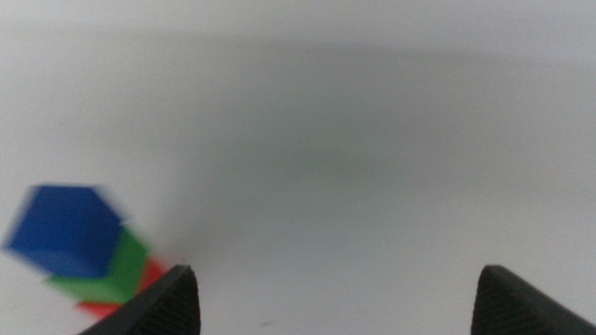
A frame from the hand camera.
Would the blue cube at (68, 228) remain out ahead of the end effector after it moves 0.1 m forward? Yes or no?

Yes

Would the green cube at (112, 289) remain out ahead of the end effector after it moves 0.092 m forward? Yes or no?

Yes

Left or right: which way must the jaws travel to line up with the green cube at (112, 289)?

Left

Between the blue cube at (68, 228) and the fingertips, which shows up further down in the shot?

The fingertips

